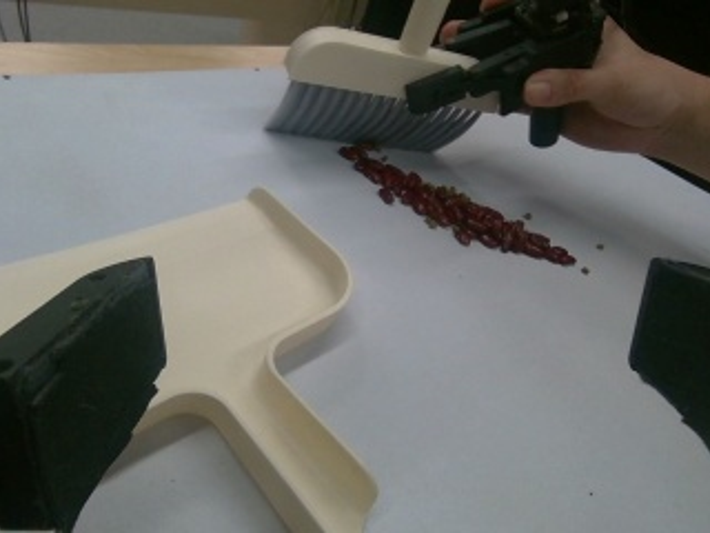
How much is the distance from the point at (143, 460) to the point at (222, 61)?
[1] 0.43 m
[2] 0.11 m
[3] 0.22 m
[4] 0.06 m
1

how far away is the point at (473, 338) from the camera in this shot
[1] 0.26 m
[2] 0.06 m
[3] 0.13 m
1

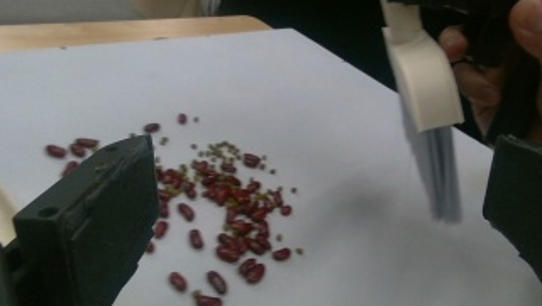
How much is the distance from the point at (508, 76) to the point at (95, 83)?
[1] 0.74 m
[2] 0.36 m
2

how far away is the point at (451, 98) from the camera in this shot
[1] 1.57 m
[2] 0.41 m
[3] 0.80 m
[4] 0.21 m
4

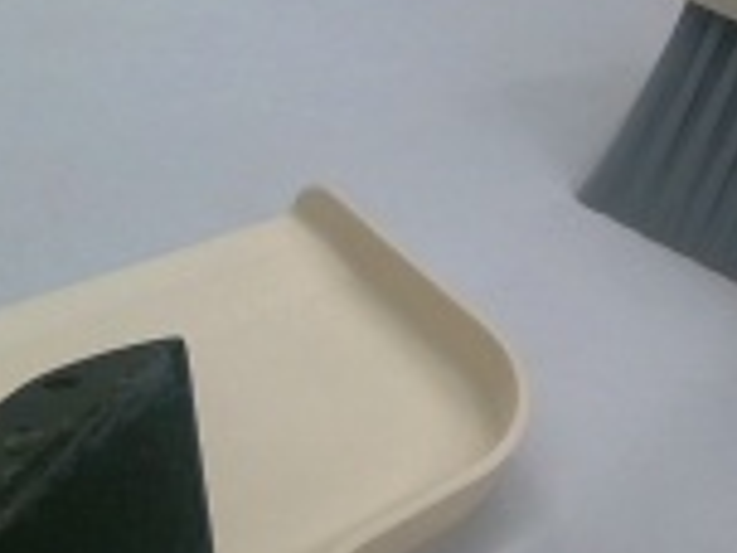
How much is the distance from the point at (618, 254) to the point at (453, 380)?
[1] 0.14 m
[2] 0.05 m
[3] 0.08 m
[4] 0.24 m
3

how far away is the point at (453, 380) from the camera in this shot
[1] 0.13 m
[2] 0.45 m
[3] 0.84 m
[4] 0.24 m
4

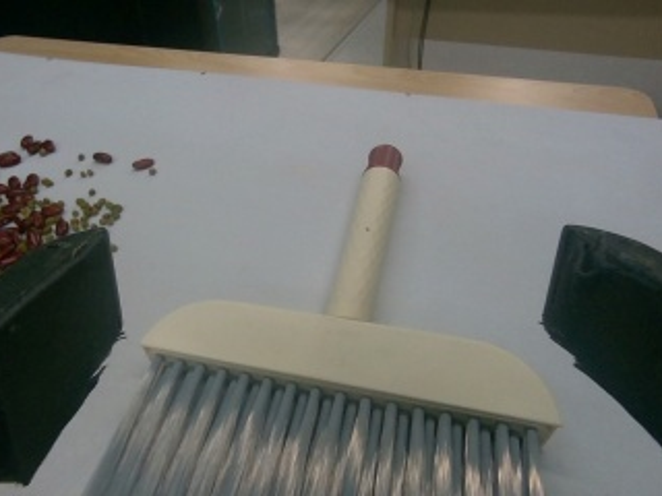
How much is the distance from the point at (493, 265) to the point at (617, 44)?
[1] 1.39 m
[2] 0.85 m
1

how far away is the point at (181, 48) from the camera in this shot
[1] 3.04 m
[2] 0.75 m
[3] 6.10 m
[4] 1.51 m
4

